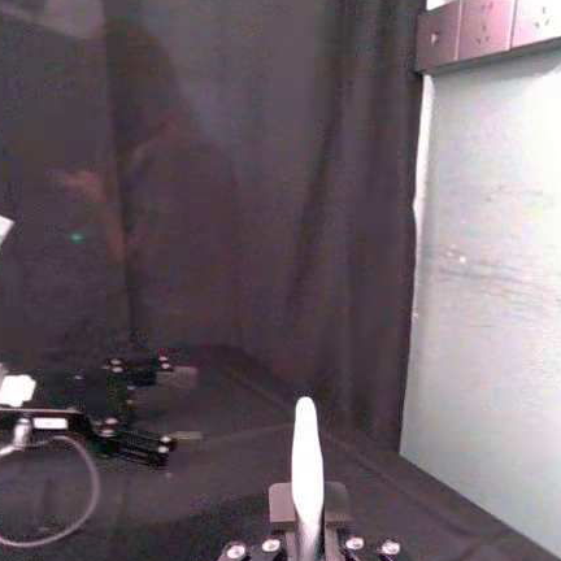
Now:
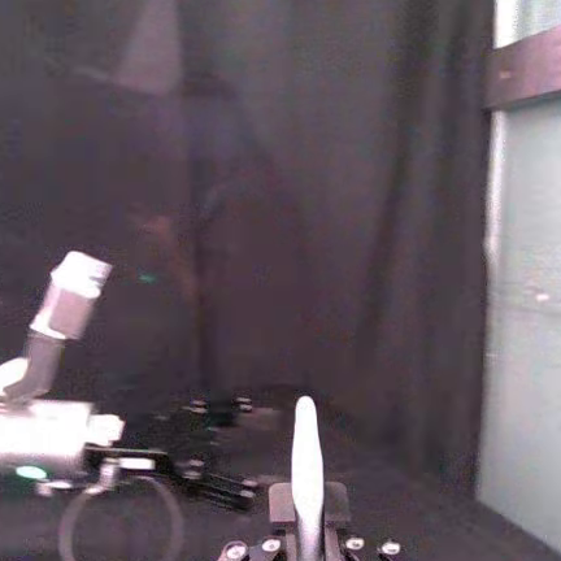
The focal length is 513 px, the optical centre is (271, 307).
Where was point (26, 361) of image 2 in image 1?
out of view
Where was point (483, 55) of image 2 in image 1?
[415, 16]
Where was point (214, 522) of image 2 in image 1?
[137, 479]
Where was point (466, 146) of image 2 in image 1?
[396, 108]
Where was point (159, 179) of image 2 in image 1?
[82, 132]
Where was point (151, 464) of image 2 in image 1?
[66, 423]
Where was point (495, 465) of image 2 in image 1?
[416, 418]
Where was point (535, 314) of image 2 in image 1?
[456, 276]
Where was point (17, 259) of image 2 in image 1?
out of view
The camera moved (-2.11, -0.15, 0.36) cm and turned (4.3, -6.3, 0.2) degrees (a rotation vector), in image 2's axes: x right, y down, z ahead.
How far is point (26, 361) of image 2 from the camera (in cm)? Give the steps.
In image 1: out of view, so can't triangulate
Depth ~ 34.6 cm
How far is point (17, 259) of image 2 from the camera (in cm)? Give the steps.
In image 1: out of view, so can't triangulate
Depth ~ 76.7 cm
